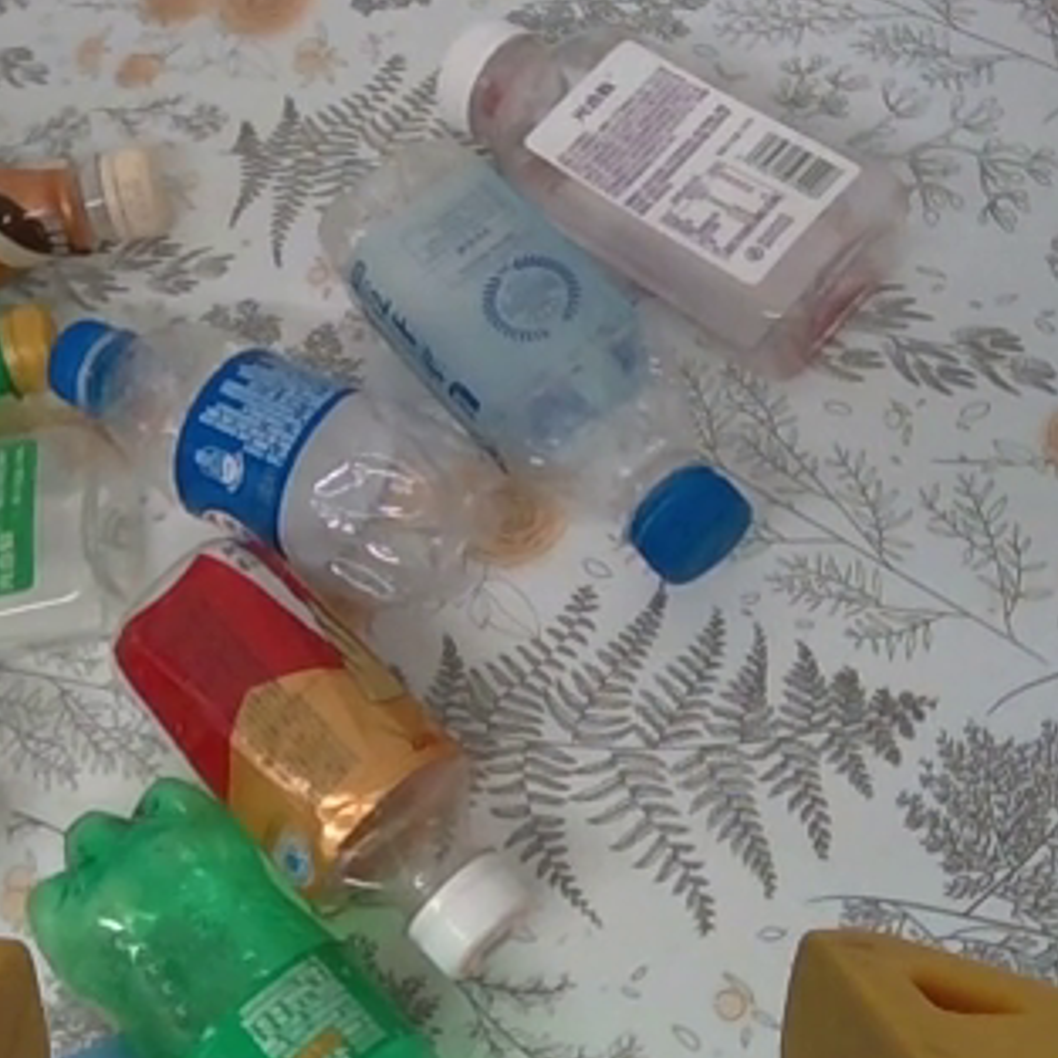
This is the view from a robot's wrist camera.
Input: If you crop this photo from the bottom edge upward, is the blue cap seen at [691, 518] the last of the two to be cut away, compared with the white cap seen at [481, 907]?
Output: Yes.
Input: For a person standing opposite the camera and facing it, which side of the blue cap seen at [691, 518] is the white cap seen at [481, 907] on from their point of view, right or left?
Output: Right.
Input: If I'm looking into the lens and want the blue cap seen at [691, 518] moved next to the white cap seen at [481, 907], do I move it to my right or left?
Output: Right.
